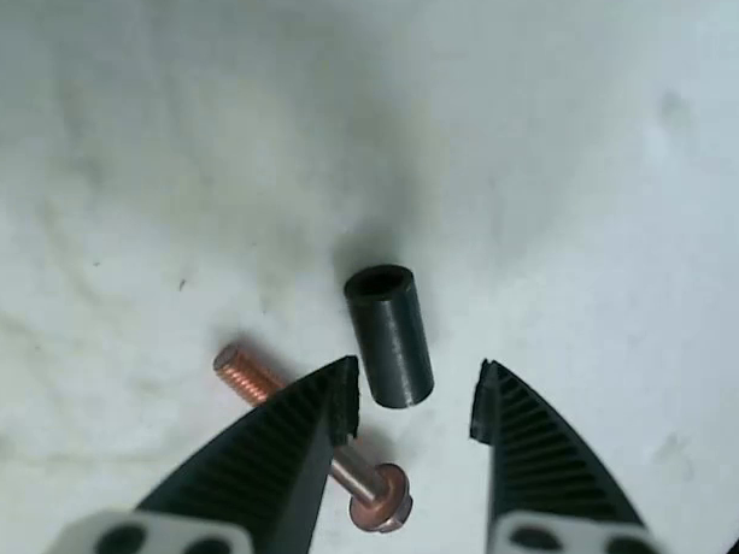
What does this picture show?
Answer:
A black hollow cylinder and a copper-coloured bolt lie on a whitish surface, with two dark ridged gripper fingers reaching in from the bottom edge.
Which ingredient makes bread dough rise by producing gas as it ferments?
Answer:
Yeast makes the dough rise.
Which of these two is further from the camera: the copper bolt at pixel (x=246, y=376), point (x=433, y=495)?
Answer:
point (x=433, y=495)
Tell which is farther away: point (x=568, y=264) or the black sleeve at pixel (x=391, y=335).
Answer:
point (x=568, y=264)
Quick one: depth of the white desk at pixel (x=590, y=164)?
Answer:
around 0.191 m
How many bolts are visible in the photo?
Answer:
There is one bolt.
